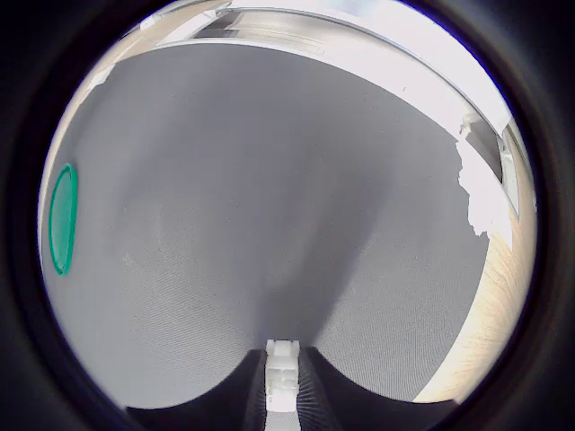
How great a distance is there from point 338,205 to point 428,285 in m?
0.05

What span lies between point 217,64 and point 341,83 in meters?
0.06

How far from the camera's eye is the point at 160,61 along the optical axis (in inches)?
3.95

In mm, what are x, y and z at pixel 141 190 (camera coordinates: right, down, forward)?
(-64, -14, 90)

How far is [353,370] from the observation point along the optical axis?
8.3 cm

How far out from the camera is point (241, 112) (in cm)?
9.5

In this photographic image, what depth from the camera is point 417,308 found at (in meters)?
0.09

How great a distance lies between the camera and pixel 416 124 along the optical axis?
0.10 metres

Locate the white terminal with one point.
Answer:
[280, 376]

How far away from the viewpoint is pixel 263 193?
0.09 m

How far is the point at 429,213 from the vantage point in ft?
0.30

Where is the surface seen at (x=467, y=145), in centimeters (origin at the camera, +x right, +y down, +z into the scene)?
(10.4, -4.6, 9.8)

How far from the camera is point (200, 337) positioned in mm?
83

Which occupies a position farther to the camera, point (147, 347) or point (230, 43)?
point (230, 43)

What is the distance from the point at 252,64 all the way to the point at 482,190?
14.2cm

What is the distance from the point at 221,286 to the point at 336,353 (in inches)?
2.00
